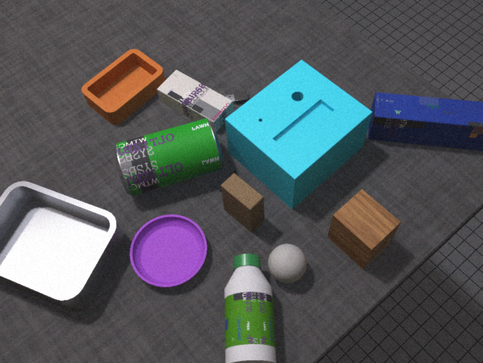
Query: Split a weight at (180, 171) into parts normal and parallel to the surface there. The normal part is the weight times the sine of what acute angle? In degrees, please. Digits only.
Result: 19
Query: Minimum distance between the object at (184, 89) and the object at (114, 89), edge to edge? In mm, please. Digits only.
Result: 11
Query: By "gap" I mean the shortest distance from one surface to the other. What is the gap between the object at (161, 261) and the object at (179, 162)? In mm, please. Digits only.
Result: 35
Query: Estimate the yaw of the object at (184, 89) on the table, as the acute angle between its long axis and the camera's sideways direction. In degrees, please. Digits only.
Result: 36
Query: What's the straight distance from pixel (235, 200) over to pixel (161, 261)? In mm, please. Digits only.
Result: 114
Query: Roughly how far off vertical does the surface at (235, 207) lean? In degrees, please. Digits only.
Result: 0
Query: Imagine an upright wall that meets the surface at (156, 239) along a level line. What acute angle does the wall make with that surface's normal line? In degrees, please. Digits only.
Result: 0
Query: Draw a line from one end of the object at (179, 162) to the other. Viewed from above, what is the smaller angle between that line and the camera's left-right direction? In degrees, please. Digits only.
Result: 18
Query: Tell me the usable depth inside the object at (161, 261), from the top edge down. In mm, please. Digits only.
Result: 12
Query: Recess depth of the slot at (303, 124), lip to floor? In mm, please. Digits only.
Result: 6
